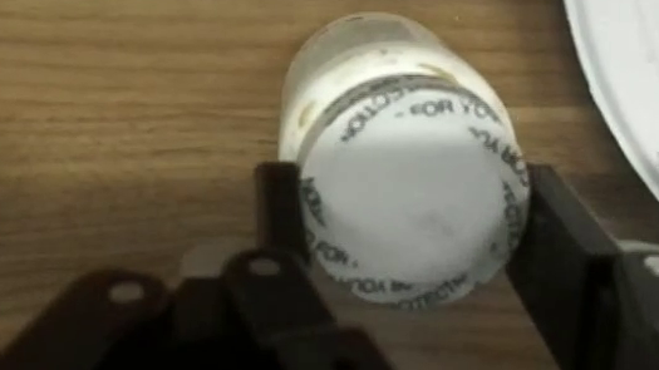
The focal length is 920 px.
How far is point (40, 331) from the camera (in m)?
0.11
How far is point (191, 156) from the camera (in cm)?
24.9
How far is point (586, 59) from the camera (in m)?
0.22
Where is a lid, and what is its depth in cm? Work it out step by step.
Pixel: (413, 171)
Edge pixels: (409, 75), (420, 307)
Apparent span = √((420 - 409)² + (307 - 75)²) = 232 px
Actual span ≈ 4.1 cm
Depth = focal length · actual span / apparent span = 920 · 4.1 / 232 = 16.3 cm
